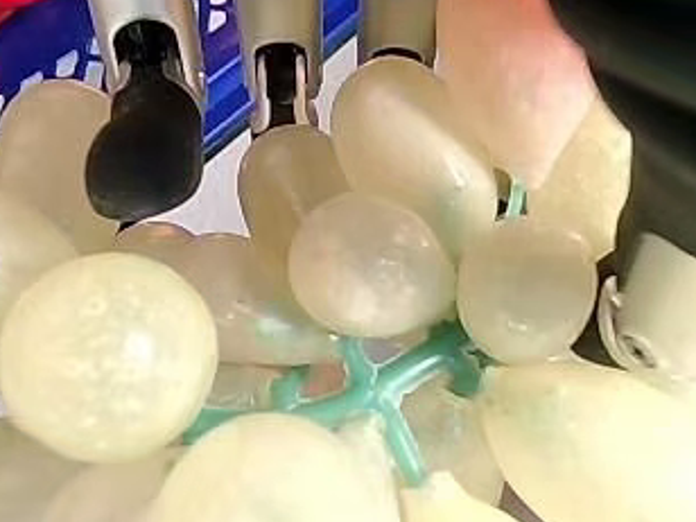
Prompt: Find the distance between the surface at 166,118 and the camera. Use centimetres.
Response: Around 10.7 centimetres.

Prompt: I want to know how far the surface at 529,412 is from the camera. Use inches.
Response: Around 3.8 inches.

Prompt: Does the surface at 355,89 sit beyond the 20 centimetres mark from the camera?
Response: No.

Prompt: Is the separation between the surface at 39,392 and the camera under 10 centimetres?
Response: Yes.

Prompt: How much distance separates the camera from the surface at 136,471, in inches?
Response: Around 3.7 inches.

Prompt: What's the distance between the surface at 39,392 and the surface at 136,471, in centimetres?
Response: Around 1.7 centimetres.

